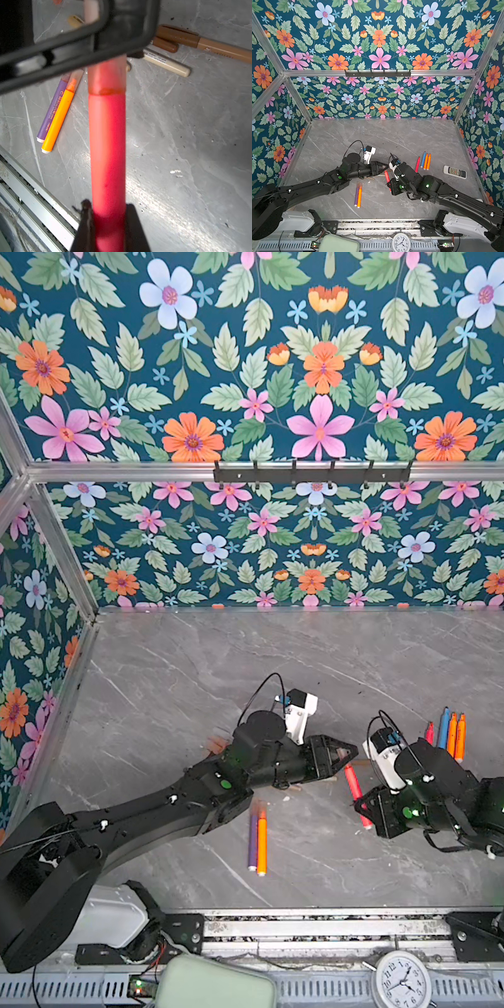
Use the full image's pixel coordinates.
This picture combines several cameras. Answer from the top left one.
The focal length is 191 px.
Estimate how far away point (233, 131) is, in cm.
20.4
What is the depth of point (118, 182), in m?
0.076
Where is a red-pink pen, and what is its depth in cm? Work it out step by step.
Position in the image: (107, 147)
Endpoints: (91, 168), (125, 168)
Size in pixels = 125 - 91 = 34 px
Actual size ≈ 1.4 cm
Distance from the camera = focal length * actual size / size in pixels = 191 * 1.4 / 34 = 7.9 cm
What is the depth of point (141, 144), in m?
0.243
